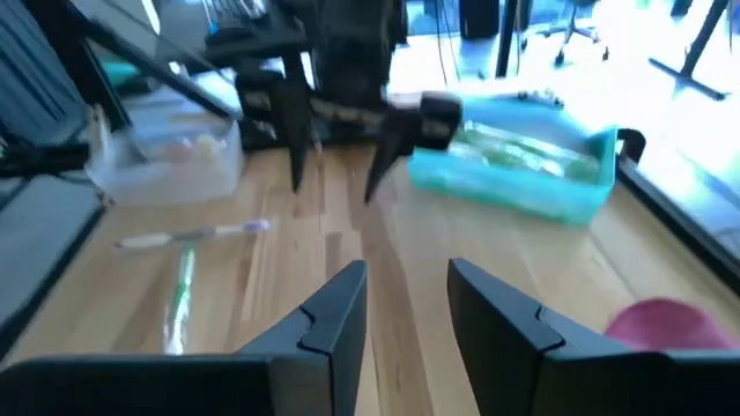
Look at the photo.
tcp to the small blue bin located at (563, 200) along the approach axis, how far
around 31.5cm
What's the horizontal offset of the small blue bin located at (563, 200) from the tool tip in this view?
right 20.4cm
